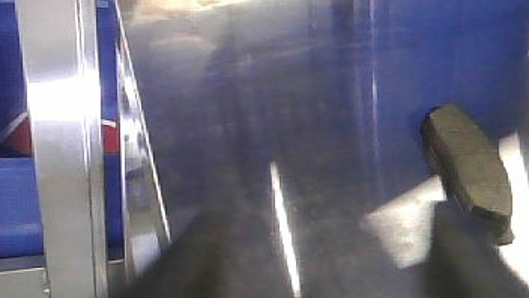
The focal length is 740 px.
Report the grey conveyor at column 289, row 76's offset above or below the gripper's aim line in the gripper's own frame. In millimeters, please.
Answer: 129 millimeters down
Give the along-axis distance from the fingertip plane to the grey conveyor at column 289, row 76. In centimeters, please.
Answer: roughly 38.3 centimeters
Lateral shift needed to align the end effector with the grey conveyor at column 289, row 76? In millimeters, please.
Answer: 17 millimeters to the left
